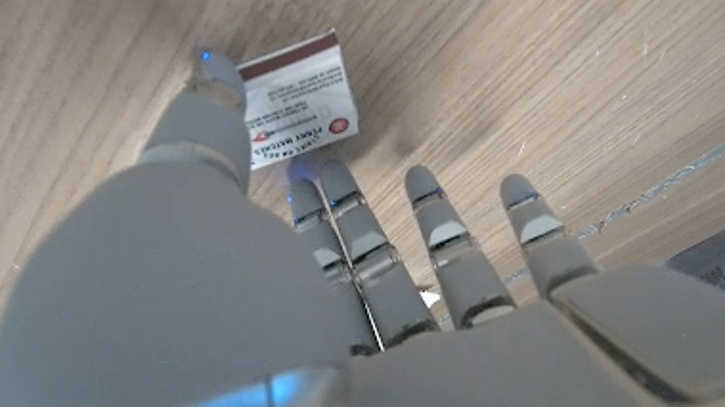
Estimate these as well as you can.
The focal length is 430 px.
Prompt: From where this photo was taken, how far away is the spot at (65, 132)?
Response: 144 mm

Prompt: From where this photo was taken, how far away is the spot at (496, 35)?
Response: 169 mm

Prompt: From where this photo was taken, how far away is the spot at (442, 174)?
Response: 234 mm

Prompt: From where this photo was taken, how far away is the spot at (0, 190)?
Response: 154 mm

